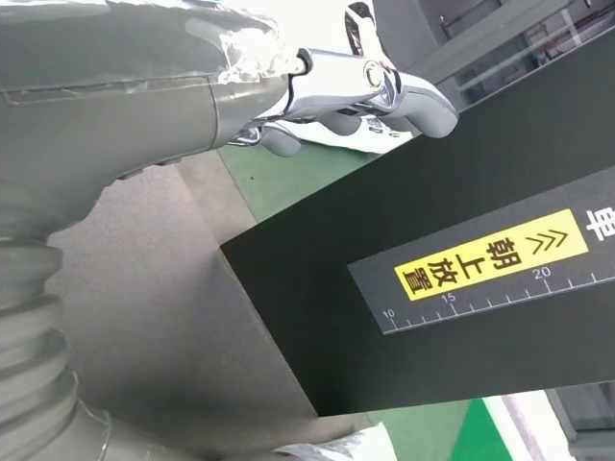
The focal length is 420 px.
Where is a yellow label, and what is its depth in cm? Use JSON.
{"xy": [544, 240], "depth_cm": 16.7}
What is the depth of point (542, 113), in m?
0.153
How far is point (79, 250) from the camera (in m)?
0.195
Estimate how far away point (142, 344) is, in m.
0.203
